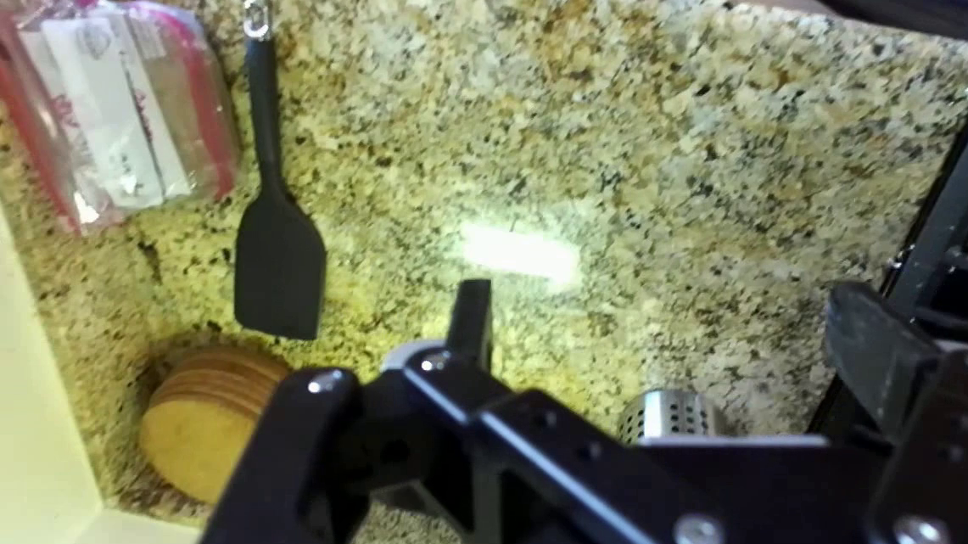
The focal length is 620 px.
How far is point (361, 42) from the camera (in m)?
0.518
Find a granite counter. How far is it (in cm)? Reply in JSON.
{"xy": [635, 132], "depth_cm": 52.6}
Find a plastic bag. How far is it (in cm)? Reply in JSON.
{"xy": [119, 106], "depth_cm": 49.8}
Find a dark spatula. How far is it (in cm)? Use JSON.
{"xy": [280, 268], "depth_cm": 63.7}
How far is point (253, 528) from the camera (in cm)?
7.7
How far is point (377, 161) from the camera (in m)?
0.572
